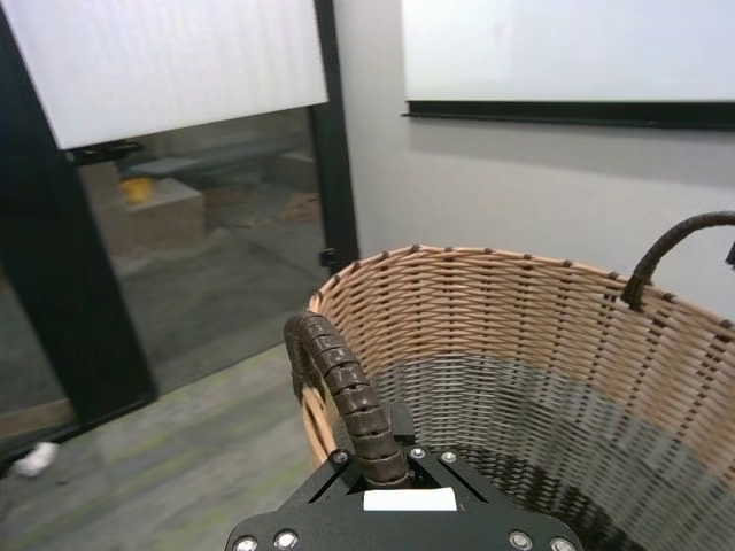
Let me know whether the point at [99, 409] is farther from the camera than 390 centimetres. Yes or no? No.
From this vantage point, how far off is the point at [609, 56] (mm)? About 1019 millimetres.
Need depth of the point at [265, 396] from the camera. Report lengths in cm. I'd estimate 182.3 centimetres.
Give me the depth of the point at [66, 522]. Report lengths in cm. Roughly 135.5 centimetres.
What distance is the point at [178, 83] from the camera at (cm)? It's roughly 154.7 centimetres from the lens.
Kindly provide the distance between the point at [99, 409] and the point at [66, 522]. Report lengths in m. It's about 0.462 metres.
